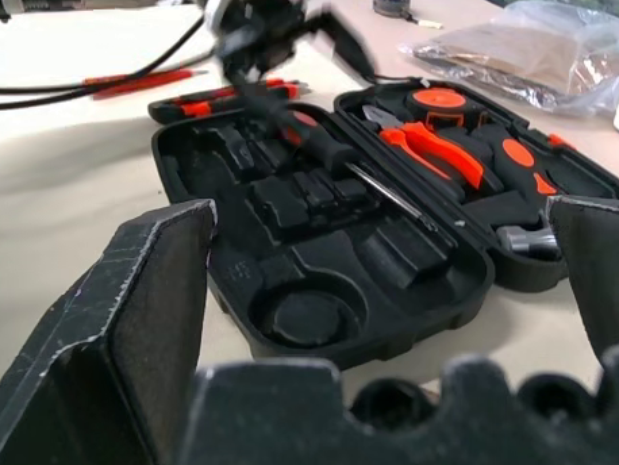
distant one of point [257, 353], point [272, 180] = point [272, 180]
nearer of point [523, 369] and point [554, 54] = point [523, 369]
point [579, 12] z distance from camera (centimetres) = 58.2
true distance point [272, 180] to point [579, 12] (centimetres) = 46.4
range to point [92, 193] (centimetres) = 37.3
estimated depth of point [289, 146] (centimetres) = 40.0
point [554, 54] to point [289, 146] dist (centimetres) = 33.5
